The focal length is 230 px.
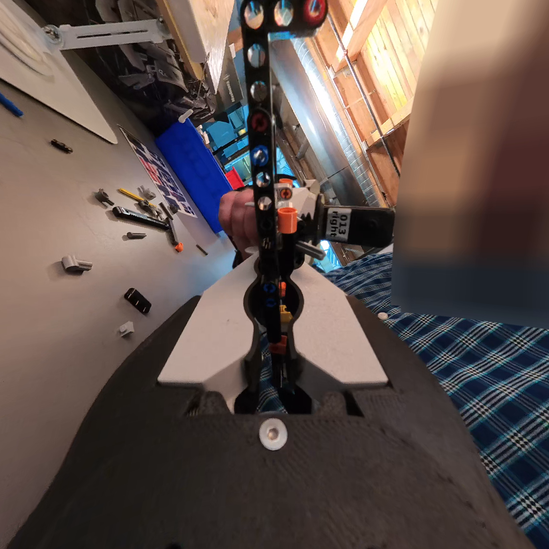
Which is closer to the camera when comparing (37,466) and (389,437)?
(389,437)

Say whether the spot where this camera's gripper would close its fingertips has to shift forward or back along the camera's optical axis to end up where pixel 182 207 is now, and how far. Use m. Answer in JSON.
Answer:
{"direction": "forward", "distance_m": 0.333}

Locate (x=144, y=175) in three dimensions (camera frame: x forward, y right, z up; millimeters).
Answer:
(377, -213, 161)

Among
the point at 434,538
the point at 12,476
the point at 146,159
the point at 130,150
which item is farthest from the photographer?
the point at 146,159

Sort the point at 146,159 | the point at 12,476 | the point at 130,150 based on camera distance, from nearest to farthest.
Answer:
1. the point at 12,476
2. the point at 130,150
3. the point at 146,159

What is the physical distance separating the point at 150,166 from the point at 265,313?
452 millimetres

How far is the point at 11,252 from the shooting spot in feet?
0.408

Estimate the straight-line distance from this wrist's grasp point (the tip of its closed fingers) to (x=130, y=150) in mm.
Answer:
378

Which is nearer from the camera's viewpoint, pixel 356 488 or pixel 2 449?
pixel 356 488

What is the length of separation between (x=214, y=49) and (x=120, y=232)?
1.125 ft

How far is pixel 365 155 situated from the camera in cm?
380.5

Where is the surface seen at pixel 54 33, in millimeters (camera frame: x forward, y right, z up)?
(279, -266, 291)

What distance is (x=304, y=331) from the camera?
78 millimetres

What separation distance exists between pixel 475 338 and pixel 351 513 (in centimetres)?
22.2

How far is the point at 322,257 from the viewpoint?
11.0cm

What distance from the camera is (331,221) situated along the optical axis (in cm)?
29.4

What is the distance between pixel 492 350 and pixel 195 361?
232 mm

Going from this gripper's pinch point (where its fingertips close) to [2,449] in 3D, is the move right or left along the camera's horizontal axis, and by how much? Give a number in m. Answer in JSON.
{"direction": "left", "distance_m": 0.100}

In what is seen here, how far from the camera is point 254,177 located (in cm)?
7.6

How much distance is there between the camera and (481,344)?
19.0 cm

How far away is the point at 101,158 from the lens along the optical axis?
0.273m

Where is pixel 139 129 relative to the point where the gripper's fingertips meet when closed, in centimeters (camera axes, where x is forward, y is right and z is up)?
(35.0, -29.4, 30.0)

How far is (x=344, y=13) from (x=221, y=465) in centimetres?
509.2

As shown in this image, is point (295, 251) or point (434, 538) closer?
point (434, 538)

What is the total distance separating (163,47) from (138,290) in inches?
20.21

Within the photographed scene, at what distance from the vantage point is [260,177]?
0.251 ft

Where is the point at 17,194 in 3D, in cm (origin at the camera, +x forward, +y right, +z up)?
(14.7, -16.4, 5.1)
